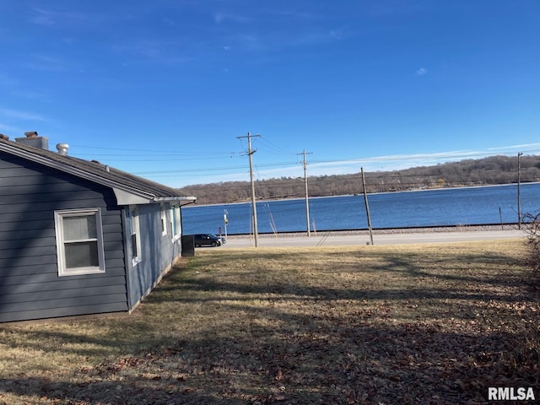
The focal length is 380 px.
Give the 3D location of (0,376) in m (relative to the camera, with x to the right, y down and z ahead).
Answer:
(-3.67, 2.37, 5.12)

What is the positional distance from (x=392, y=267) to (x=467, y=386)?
26.0 ft

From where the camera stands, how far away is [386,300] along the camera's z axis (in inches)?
317

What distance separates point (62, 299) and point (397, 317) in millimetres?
6567

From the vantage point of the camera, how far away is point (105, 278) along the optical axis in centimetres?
767

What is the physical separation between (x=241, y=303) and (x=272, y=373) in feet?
12.2

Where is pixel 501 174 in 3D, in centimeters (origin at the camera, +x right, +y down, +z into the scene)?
(3490, -426, 5656)

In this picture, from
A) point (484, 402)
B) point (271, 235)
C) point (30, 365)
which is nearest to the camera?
point (484, 402)

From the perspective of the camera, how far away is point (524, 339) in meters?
4.79

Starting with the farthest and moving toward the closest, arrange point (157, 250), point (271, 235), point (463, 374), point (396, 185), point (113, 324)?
point (396, 185)
point (271, 235)
point (157, 250)
point (113, 324)
point (463, 374)

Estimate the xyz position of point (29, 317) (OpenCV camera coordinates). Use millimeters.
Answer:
(-4793, 2300, 7496)

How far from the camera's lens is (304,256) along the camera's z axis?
15.0 metres

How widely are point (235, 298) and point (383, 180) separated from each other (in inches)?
2695

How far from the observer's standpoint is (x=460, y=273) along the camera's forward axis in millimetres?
10312

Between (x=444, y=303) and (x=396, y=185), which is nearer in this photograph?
(x=444, y=303)

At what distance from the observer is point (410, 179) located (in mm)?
77375

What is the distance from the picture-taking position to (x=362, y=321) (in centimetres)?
673

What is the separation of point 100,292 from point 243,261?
6594mm

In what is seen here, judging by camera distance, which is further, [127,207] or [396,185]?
[396,185]

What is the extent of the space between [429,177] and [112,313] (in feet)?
226

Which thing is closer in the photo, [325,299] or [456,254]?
[325,299]

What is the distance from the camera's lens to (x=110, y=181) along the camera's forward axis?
24.5ft

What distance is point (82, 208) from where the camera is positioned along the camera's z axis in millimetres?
7605
